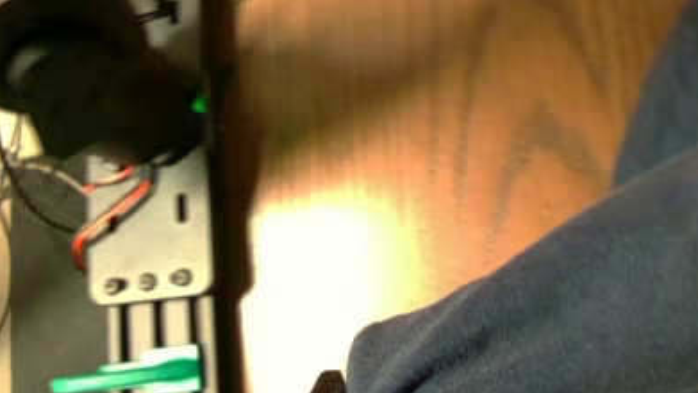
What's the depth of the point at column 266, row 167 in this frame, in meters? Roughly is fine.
0.32 meters
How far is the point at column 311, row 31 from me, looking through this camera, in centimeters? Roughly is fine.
33 centimeters
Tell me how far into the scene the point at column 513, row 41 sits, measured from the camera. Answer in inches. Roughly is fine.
12 inches
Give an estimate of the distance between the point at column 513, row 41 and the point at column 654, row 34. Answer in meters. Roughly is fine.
0.07 meters
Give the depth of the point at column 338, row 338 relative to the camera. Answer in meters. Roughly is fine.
0.29 meters
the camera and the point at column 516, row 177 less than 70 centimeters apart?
yes
